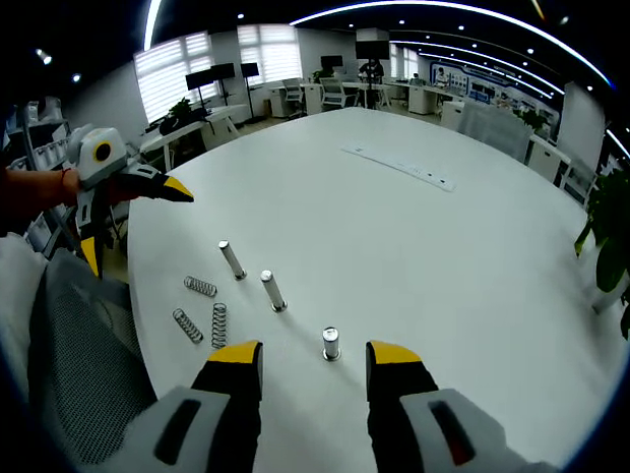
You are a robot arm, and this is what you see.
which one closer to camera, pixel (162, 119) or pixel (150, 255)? pixel (150, 255)
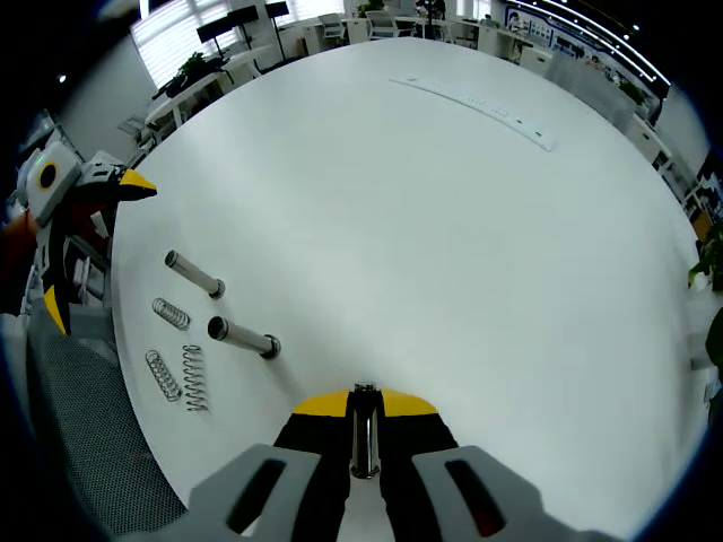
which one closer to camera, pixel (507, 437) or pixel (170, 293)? pixel (507, 437)
